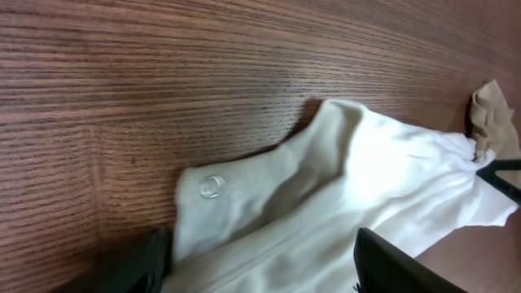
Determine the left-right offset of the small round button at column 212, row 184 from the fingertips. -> Left 1.9 cm
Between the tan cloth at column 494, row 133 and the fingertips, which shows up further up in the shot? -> The tan cloth at column 494, row 133
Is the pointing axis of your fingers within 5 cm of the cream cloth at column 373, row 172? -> No
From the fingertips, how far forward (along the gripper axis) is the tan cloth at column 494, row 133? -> 18.0 cm
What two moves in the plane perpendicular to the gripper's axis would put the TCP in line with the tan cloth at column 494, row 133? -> Right 24.3 cm / down 3.5 cm
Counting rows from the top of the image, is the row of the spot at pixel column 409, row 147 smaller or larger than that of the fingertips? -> Smaller
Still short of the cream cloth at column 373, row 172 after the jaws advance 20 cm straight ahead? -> No
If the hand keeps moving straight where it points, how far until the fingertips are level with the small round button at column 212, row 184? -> 1.9 cm
